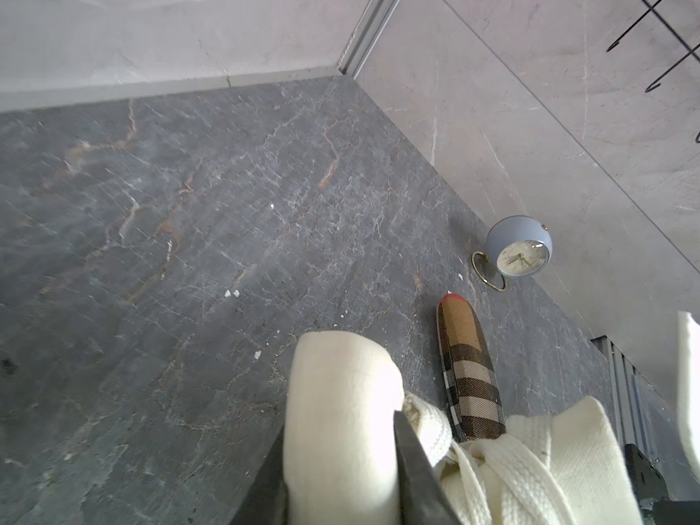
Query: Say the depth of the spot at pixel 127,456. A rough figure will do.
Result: about 18 centimetres
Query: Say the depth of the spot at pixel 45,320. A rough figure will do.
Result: about 19 centimetres
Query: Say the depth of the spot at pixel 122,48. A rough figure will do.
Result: about 31 centimetres
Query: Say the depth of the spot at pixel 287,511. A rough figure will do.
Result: about 7 centimetres
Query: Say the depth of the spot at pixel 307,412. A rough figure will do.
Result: about 8 centimetres
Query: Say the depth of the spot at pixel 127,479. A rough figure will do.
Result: about 18 centimetres
